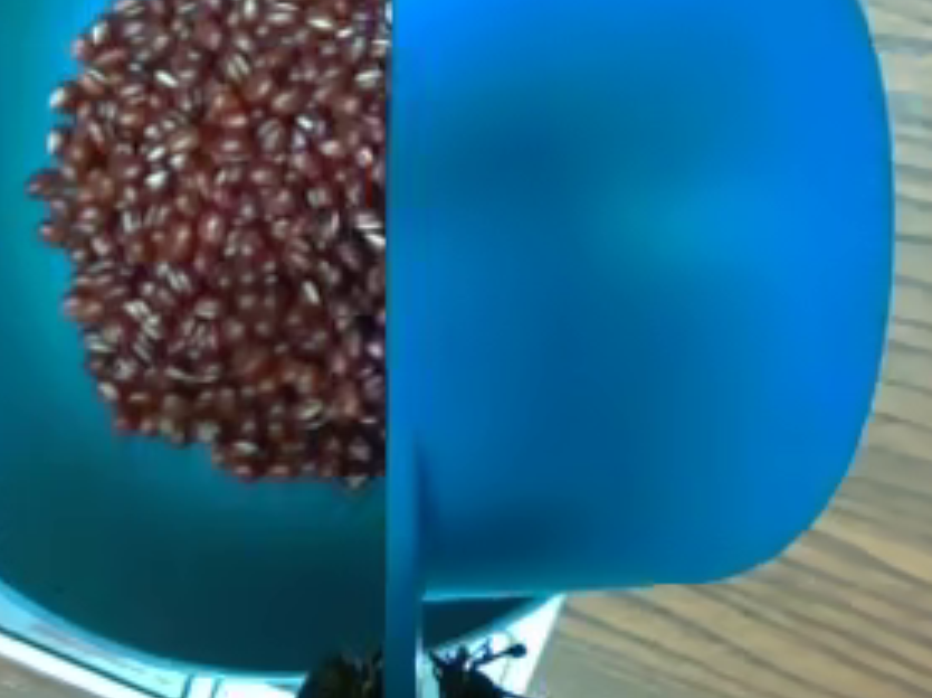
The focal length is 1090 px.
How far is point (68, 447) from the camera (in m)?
0.23
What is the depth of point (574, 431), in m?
0.09
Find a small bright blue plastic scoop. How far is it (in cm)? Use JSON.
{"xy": [625, 229], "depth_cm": 9.3}
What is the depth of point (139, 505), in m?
0.22
